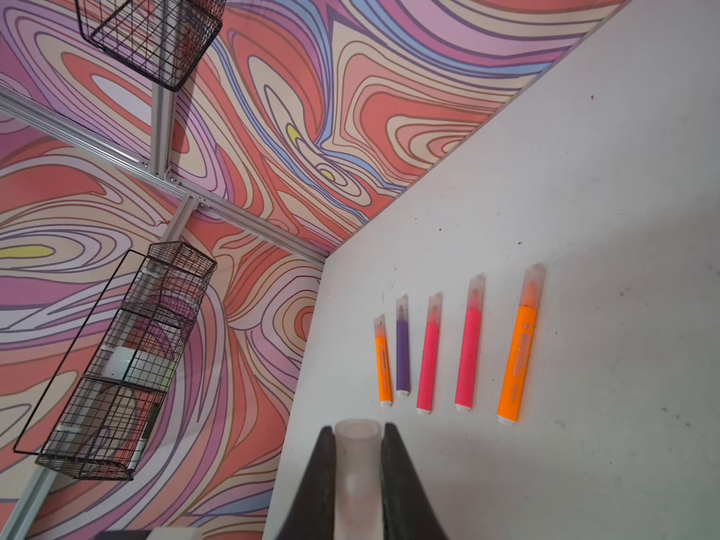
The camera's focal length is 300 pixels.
> Given 80 cm, is the point at x=74, y=414 nearer the camera than that?
yes
> Depth of the pen cap located at x=357, y=467 from the viewer (centimetres)? Round it. Digits only.
9
> Is the point at x=116, y=302 less than 100 cm out from the lens?
yes
> Checking: how far is the point at x=627, y=174 from my camera right now (centimetres)? Round it. Digits only.
26
> Find the real distance, not the image one, between the point at x=221, y=363 and the pen cap located at x=357, y=467. (Unit: centimetres) Round it. Digits only.
69
> Need depth of the point at x=221, y=363 from the camera. (Unit: centimetres) Round it. Digits only.
68
> Which of these two is further from the camera: the point at x=36, y=514, the point at x=670, y=445?
point at x=36, y=514
